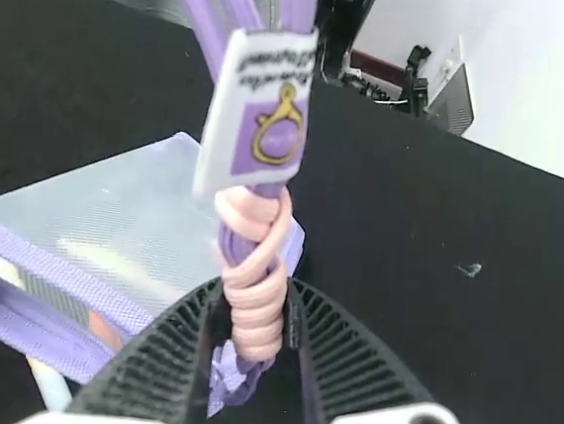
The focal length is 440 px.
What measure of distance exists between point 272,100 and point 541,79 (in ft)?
3.308

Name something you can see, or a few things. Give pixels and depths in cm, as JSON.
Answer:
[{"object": "pink coil", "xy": [256, 276], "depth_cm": 11.1}, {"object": "tag", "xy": [256, 112], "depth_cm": 8.7}]

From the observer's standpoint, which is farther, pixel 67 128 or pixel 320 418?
pixel 67 128

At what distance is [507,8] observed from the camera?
3.557 ft

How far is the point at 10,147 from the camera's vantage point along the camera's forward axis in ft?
1.051

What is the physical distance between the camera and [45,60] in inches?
14.66

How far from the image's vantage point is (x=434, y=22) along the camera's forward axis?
1424mm

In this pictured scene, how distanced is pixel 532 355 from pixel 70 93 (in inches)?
15.84

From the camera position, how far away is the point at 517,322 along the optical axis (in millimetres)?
332

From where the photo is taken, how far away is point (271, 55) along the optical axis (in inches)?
3.18

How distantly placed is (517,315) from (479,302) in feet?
0.104

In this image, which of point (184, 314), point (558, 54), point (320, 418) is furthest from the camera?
point (558, 54)

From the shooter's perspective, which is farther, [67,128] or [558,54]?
[558,54]

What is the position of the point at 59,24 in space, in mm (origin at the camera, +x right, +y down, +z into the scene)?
(-193, -164, 401)

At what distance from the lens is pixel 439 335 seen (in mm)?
310

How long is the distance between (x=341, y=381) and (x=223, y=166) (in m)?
0.049

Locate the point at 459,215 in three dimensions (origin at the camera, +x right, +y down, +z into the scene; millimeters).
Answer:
(153, 3, 378)

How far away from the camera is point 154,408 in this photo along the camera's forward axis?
3.16 inches
